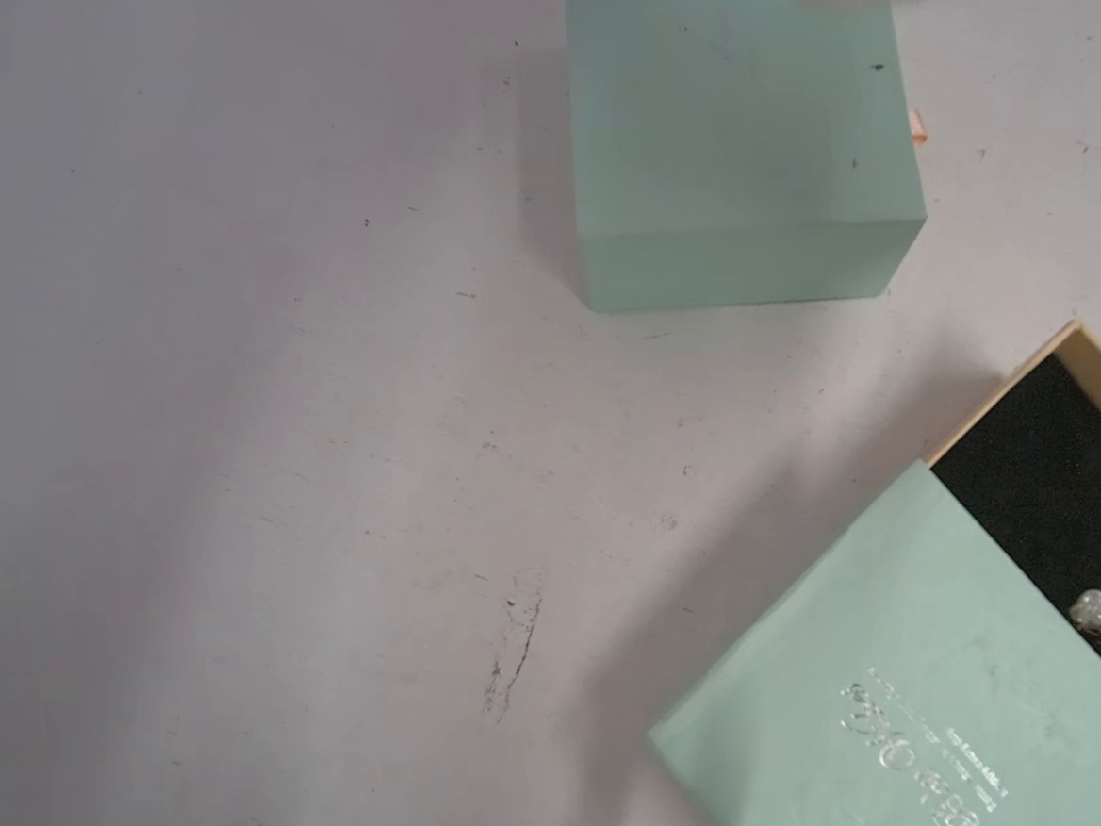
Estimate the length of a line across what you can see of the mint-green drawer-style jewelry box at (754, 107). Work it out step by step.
True size ≈ 8.9 cm
Edge pixels: (571, 118), (904, 99)
Size in pixels = √((904 − 571)² + (118 − 99)²) = 334 px
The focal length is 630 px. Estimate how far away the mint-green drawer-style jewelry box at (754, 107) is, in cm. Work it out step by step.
Depth = focal length × true size / size in pixels = 630 × 8.9 / 334 = 16.8 cm
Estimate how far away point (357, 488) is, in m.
0.185
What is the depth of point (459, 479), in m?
0.186
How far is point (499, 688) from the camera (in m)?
0.176
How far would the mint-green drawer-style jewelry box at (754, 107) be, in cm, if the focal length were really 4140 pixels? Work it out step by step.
Depth = focal length × true size / size in pixels = 4140 × 8.9 / 334 = 110.3 cm
